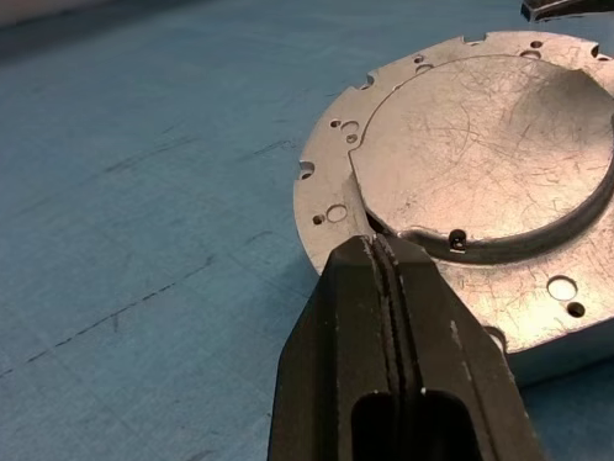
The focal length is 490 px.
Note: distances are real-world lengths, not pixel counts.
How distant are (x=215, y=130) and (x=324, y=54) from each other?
0.333 feet

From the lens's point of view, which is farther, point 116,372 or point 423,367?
point 116,372

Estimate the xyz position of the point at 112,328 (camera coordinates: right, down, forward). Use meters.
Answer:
(-0.056, 0.028, 0.145)

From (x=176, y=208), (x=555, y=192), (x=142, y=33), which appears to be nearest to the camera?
(x=555, y=192)

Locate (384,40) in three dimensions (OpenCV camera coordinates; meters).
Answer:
(0.049, -0.120, 0.301)

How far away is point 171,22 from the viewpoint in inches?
16.51

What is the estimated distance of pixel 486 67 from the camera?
13.2 cm

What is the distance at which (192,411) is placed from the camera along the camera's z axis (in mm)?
120

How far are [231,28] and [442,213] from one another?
1.066 ft

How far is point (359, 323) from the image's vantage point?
0.223ft

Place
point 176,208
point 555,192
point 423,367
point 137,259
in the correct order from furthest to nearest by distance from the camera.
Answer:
point 176,208
point 137,259
point 555,192
point 423,367

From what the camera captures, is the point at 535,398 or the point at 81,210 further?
the point at 81,210

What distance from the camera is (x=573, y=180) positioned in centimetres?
10.3

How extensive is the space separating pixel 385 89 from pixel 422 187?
46 millimetres

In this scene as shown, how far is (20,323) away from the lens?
153 millimetres

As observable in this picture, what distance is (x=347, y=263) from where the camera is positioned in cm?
8.3

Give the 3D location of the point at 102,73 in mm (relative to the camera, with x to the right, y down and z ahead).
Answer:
(-138, -107, 334)

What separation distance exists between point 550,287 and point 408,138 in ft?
0.167

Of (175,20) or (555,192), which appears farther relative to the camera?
(175,20)

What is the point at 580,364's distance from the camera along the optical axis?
0.106m

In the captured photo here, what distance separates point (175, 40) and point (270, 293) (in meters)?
0.295

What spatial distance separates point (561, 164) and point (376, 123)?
0.159 ft

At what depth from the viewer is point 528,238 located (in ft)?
0.325
